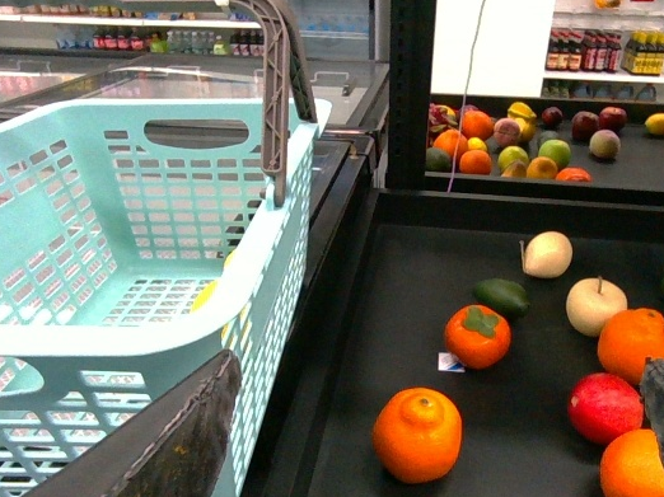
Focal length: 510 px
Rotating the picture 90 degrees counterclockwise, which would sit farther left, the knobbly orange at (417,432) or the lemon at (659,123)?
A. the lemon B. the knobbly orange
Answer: A
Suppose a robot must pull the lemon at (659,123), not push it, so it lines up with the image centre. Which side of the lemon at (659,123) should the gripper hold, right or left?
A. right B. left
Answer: B
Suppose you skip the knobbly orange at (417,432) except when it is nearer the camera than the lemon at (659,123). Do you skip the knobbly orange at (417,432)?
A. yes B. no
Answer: B
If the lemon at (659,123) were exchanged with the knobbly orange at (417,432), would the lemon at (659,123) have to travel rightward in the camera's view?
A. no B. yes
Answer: A
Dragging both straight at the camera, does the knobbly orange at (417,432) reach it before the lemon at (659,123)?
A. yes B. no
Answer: A
